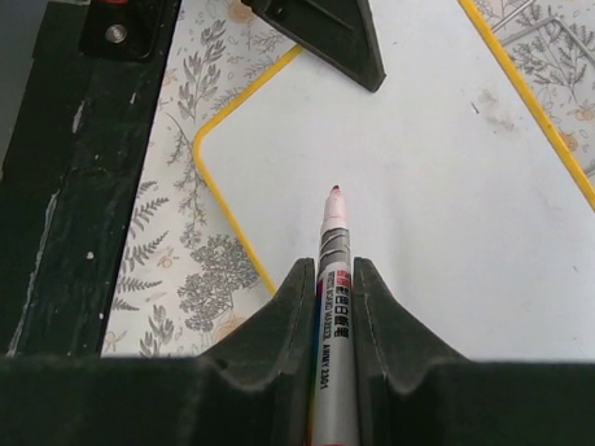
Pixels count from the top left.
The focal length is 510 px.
Give the depth of point (390, 232) relative to the camera. (Unit: centimeters) Roughly is fine.
Answer: 30 cm
Give the depth of point (126, 287) relative to the camera. (Unit: centimeters) Roughly is fine.
Answer: 44 cm
Give the depth of point (425, 158) relative to the camera. (Unit: centimeters) Roughly is fine.
Answer: 29 cm
